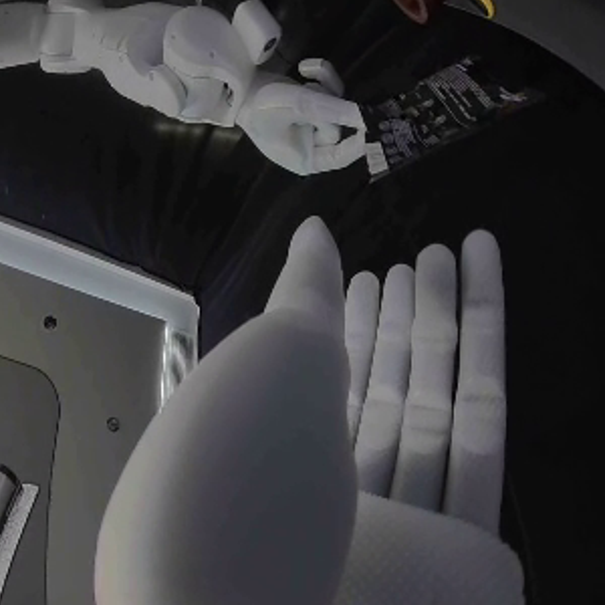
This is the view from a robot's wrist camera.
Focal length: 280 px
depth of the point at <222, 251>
Roughly 1537 millimetres.
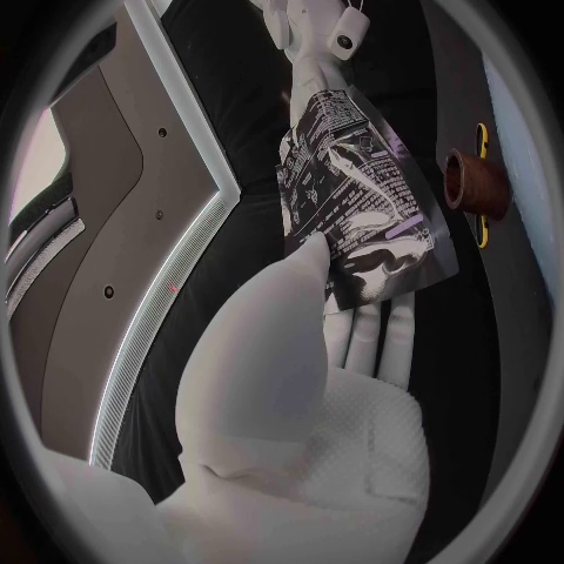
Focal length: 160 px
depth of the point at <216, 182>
Roughly 1343 millimetres.
